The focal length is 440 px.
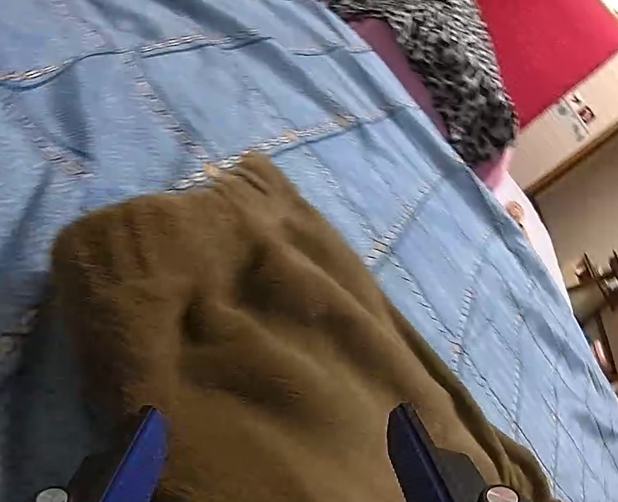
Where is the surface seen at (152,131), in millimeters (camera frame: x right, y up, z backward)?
(-103, 83, -274)

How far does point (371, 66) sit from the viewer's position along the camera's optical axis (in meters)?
0.682

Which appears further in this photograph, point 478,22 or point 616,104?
point 616,104

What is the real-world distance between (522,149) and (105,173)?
3945mm

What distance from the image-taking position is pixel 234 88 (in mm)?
375

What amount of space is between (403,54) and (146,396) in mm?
1084

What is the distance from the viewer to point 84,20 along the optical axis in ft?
0.914

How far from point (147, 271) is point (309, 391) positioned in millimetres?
81

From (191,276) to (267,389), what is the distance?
0.052m

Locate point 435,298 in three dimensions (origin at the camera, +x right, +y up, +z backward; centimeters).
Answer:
(13.3, -4.7, -44.5)

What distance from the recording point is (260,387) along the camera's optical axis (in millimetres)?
160

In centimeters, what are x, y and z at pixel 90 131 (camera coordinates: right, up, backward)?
(-11.9, 6.9, -21.4)

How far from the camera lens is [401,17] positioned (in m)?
1.001

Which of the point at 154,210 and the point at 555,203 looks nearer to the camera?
the point at 154,210

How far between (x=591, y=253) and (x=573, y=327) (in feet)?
12.652

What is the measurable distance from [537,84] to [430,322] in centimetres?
346.1

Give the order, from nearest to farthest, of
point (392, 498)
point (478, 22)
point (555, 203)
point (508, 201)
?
1. point (392, 498)
2. point (478, 22)
3. point (508, 201)
4. point (555, 203)

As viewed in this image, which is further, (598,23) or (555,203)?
(555,203)

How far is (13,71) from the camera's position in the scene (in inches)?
7.73

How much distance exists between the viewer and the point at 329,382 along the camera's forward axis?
18.3 cm

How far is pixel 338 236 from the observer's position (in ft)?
0.835

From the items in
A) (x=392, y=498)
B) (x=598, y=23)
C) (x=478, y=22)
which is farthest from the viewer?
(x=598, y=23)

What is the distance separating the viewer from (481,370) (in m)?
0.438
